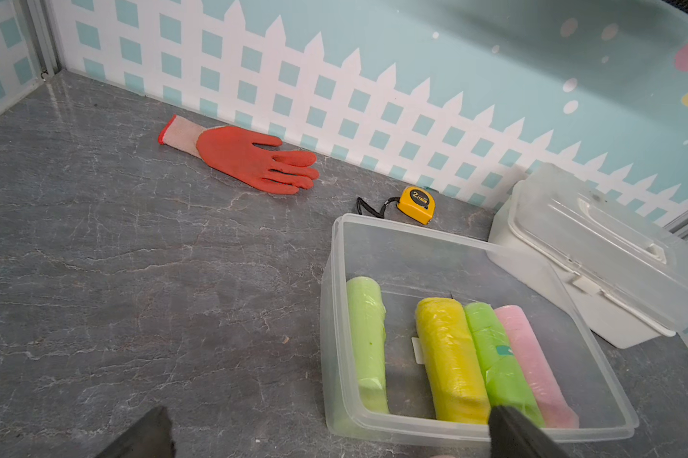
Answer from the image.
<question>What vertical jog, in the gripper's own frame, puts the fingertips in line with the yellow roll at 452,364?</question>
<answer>down 15.9 centimetres</answer>
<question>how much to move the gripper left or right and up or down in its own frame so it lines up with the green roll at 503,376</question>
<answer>right 18.5 centimetres, down 17.8 centimetres</answer>
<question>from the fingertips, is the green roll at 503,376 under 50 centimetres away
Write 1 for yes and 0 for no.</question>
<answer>1</answer>
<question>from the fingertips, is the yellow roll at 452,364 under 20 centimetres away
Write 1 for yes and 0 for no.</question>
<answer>0</answer>
